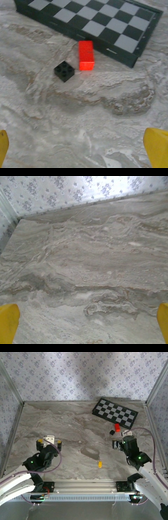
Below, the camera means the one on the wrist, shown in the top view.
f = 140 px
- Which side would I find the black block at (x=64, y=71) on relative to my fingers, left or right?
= left
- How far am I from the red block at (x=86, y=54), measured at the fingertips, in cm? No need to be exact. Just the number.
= 22
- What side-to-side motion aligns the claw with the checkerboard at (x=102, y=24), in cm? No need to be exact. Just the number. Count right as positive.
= +6
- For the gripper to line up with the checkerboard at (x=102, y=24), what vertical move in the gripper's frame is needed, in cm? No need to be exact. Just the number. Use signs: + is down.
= -6
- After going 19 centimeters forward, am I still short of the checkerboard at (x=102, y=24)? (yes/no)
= yes
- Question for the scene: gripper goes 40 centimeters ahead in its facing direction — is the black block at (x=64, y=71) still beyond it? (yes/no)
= no
